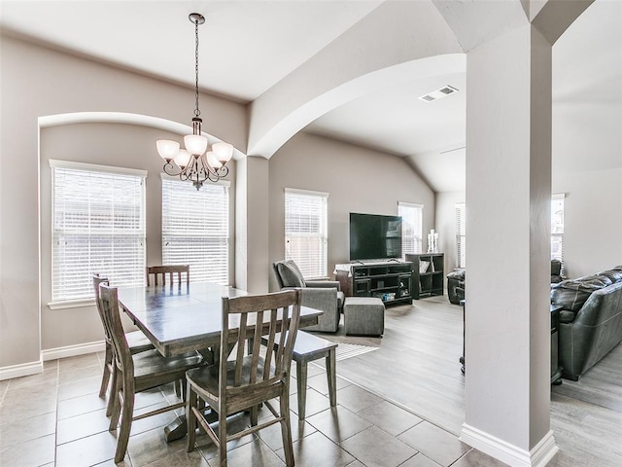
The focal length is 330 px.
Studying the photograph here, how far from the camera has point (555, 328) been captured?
3.02 m

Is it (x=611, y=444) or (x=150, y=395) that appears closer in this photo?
(x=611, y=444)

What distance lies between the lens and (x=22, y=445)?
6.89 ft

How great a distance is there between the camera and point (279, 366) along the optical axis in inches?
77.3

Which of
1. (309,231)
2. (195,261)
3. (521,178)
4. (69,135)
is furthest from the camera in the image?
(309,231)

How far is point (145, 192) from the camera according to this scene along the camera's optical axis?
4145 mm

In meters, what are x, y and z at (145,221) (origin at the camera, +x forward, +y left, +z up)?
(4.14, 2.09, 0.15)

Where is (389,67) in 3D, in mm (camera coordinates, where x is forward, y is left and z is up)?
(2723, -649, 1374)

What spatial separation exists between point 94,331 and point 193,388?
8.55 feet

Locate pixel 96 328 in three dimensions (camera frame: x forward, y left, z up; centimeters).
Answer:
(386, 252, -111)

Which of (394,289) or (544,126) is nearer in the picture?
(544,126)

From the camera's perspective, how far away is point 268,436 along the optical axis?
2.19 meters

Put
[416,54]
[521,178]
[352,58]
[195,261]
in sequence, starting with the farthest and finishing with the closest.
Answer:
[195,261] > [352,58] > [416,54] > [521,178]

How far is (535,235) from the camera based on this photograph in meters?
1.91

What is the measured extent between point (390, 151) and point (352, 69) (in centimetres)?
411

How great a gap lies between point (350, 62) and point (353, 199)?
3537 mm

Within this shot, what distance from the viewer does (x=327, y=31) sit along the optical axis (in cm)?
308

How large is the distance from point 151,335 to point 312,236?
4.12 metres

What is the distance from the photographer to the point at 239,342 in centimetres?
171

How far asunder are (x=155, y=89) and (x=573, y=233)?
7159 mm

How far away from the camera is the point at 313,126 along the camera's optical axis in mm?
5480

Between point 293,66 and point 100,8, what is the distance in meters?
1.83
